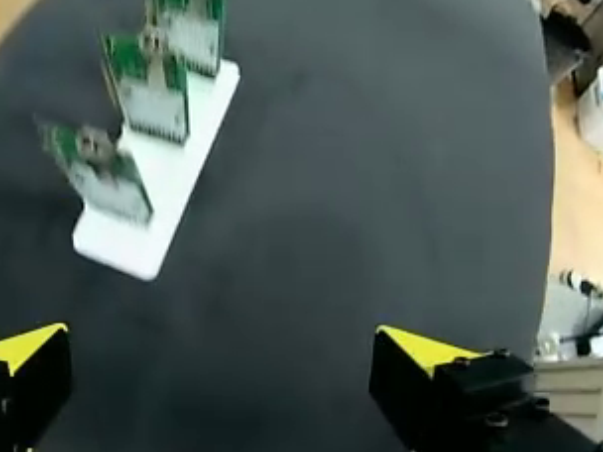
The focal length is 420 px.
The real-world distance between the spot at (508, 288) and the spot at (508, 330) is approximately 4.3 cm.
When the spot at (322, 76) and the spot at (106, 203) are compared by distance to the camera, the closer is the spot at (106, 203).
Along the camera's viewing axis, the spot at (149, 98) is 27.6 cm out.
